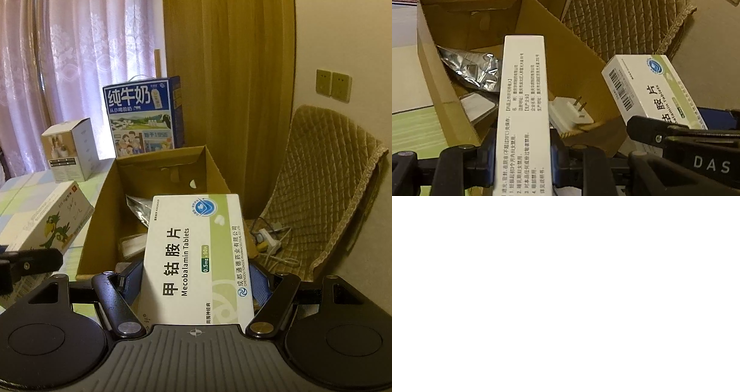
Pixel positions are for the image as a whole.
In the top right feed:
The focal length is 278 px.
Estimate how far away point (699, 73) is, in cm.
67.3
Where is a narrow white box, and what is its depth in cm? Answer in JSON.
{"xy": [524, 113], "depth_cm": 13.4}
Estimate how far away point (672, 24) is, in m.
0.650
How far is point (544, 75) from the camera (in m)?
0.153
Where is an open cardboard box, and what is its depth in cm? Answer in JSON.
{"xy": [441, 69], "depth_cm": 30.4}
